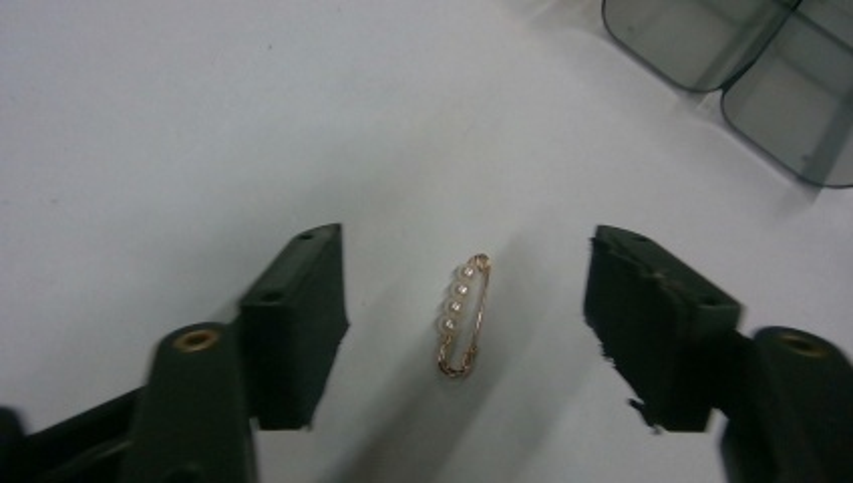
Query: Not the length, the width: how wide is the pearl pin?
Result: 13 millimetres
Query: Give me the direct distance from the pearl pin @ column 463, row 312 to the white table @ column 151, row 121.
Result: 115 millimetres
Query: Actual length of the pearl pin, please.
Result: 36 millimetres
